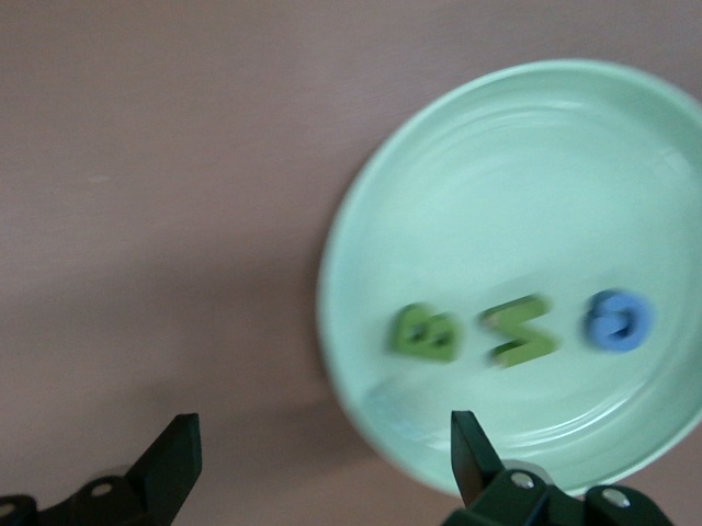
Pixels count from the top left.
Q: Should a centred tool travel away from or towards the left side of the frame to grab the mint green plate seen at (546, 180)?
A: away from
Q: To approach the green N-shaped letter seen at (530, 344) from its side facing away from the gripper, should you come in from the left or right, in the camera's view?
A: right
